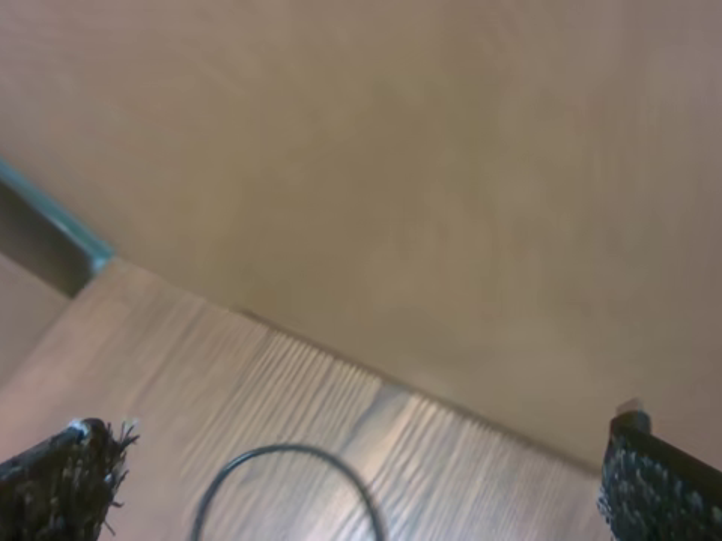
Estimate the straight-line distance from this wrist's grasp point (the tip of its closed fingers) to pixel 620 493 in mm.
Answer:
47

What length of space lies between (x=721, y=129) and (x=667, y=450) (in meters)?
0.066

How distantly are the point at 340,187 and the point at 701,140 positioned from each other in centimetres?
12.0

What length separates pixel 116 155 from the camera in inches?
11.37

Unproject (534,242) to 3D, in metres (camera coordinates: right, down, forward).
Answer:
(0.058, -0.009, 0.160)

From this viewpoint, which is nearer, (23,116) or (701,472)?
(701,472)

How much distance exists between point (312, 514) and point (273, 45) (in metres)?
0.335

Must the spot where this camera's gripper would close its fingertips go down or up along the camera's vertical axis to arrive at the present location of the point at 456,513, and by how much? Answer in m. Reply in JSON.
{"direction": "down", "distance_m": 0.137}

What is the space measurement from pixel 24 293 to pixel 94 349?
0.310ft

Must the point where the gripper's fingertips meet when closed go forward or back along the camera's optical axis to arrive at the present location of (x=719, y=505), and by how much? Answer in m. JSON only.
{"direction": "back", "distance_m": 0.031}

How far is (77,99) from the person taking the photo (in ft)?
0.823

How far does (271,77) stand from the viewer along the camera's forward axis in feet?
0.517

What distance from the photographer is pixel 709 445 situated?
22.0cm

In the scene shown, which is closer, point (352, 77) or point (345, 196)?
point (352, 77)

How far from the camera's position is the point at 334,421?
1.325 ft

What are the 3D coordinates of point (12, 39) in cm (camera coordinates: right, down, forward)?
(-16.4, -10.9, 22.9)

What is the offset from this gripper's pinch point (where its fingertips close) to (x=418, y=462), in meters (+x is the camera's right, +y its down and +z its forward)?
(0.043, 0.111, 0.273)

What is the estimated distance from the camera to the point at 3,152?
1.397 feet

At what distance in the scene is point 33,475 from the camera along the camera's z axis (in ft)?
0.233

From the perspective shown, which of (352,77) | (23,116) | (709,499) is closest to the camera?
(709,499)

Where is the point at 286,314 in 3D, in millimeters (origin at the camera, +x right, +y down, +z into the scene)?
(-60, 36, 399)

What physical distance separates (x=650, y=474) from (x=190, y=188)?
253 millimetres

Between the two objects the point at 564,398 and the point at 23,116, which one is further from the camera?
the point at 23,116

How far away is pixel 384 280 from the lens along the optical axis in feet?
0.796

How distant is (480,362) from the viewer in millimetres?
276

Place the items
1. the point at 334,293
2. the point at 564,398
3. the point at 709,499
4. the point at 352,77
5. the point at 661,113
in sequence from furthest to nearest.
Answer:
the point at 334,293
the point at 564,398
the point at 352,77
the point at 661,113
the point at 709,499

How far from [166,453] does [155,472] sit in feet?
0.056
